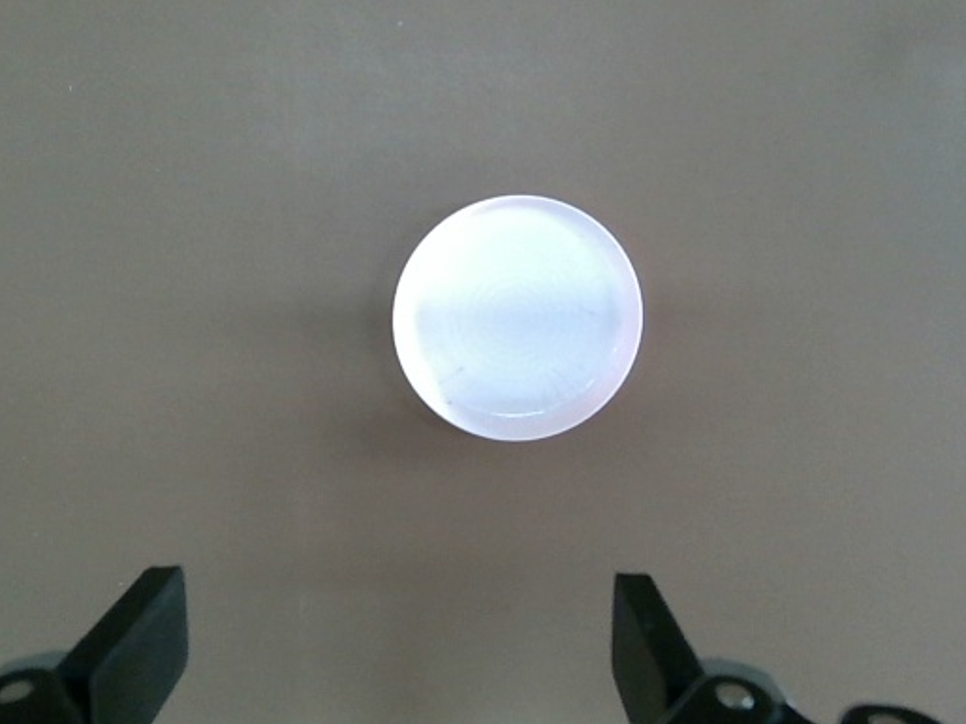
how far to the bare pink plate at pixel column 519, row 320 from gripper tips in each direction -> The move is 64 millimetres to the right, 17 millimetres up and 395 millimetres forward.
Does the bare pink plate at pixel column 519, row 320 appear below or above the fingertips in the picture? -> In the picture, the bare pink plate at pixel column 519, row 320 is above the fingertips.
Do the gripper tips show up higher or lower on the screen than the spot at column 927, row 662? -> In the picture, the gripper tips appear higher than the spot at column 927, row 662.
